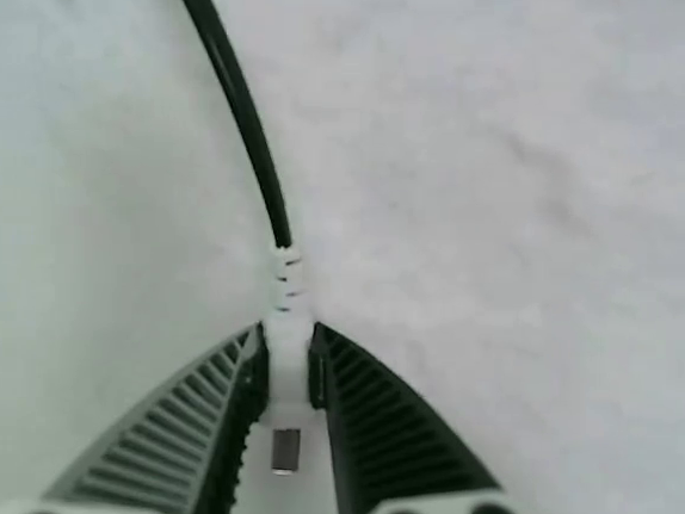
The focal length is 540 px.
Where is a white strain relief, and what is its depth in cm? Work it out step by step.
Position in the image: (288, 324)
Edge pixels: (288, 428), (290, 248)
Apparent size = sqrt((290 - 288)^2 + (428 - 248)^2) = 180 px
Physical size ≈ 4.3 cm
Distance from the camera = focal length * physical size / apparent size = 540 * 4.3 / 180 = 12.9 cm
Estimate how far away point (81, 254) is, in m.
0.163
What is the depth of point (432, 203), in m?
0.119
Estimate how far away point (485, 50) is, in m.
0.107
